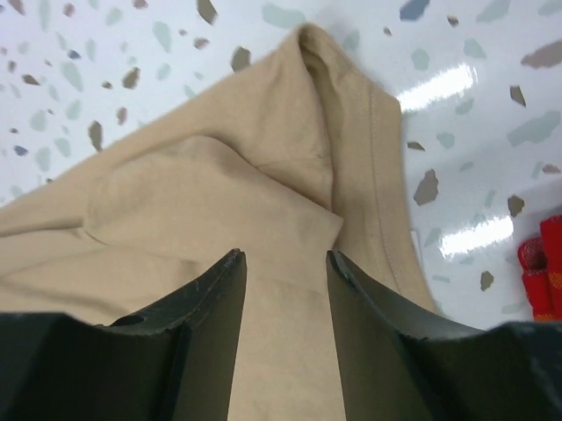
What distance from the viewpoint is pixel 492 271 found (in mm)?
209

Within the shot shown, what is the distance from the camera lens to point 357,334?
8.6 cm

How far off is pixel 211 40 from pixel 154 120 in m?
0.07

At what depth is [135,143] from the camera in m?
0.27

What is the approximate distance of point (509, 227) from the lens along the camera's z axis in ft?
0.66

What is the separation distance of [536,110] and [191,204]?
219mm

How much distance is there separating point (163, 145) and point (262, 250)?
109mm

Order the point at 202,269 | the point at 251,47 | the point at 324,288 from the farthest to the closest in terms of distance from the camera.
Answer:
the point at 202,269 → the point at 324,288 → the point at 251,47

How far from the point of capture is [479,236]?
20.7 centimetres

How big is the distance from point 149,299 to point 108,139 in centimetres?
13.9

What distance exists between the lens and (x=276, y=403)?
283 mm

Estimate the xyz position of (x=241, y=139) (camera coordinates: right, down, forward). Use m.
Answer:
(-0.032, -0.053, 0.239)

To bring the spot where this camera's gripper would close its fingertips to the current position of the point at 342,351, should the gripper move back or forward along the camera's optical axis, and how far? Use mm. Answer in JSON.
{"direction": "back", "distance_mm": 39}

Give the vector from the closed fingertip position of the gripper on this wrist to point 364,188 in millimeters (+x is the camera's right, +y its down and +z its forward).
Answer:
(50, -36, 71)

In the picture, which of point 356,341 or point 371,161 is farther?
point 371,161

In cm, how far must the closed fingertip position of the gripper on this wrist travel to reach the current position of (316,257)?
9.1

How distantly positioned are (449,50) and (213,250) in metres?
0.20

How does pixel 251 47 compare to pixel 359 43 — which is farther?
pixel 251 47

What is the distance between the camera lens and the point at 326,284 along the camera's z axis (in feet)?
0.80

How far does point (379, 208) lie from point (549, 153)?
0.10 meters

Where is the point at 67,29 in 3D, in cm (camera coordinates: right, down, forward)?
(-17.2, -14.5, 26.5)

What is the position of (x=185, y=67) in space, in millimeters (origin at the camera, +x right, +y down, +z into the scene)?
(-72, -105, 242)

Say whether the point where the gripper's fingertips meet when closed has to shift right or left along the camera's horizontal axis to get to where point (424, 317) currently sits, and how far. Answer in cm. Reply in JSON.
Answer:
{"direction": "right", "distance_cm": 3.2}

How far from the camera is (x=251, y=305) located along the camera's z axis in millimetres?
269

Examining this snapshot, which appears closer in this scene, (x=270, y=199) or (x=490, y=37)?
(x=490, y=37)

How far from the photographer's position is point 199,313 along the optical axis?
80 millimetres

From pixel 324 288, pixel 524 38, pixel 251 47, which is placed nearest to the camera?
pixel 524 38
